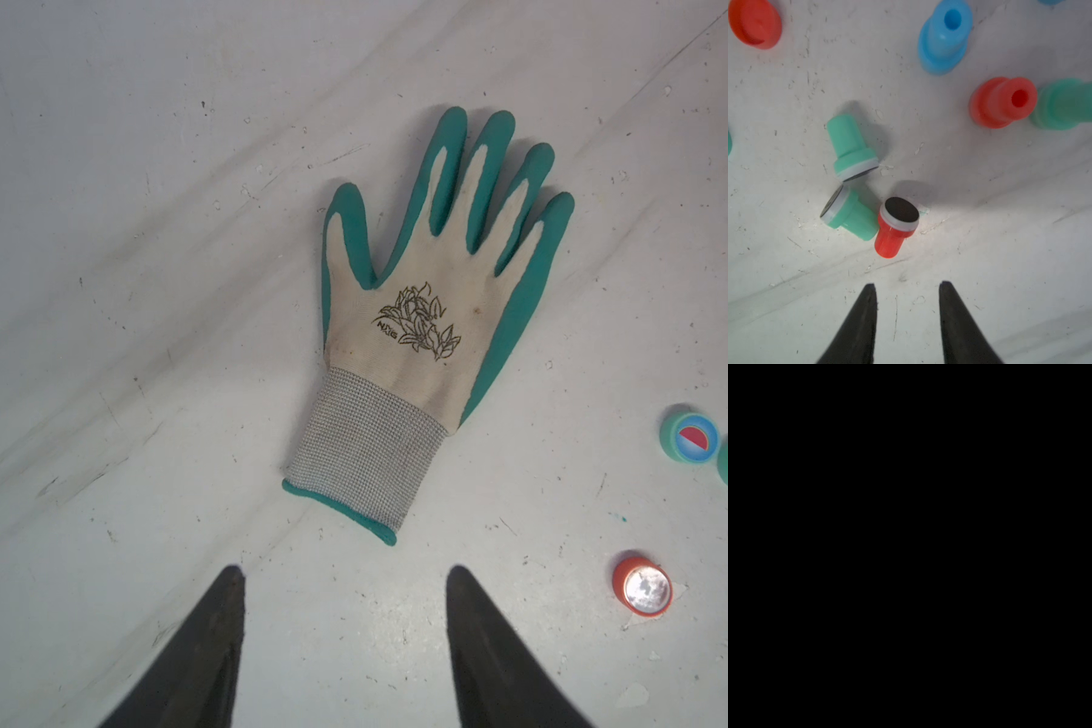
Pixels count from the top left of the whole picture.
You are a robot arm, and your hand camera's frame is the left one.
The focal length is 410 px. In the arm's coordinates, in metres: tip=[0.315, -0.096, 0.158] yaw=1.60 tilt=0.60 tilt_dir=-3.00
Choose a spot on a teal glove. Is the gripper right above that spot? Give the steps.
Teal glove: pixel (420, 303)
Where the gripper would land: (370, 488)
Offset right in the picture ≈ 0.030 m
Offset up in the picture ≈ 0.095 m
Picture right, in the arm's axes = (cos(yaw), sin(yaw)) = (cos(1.60), sin(1.60)) = (-0.029, 1.000)
Picture up, in the arm's axes = (-sin(yaw), cos(yaw)) = (-1.000, -0.029)
Move = offset right * picture right + offset up * picture up = 0.030 * (-0.029, 1.000) + 0.095 * (-1.000, -0.029) = (-0.096, 0.027) m
Target = tip + move = (0.315, -0.096) + (-0.096, 0.027) = (0.219, -0.069) m
Distance to move = sqrt((-0.096)^2 + 0.027^2) = 0.100 m
Lined up (within 0.02 m)? 0.100 >= 0.02, so no
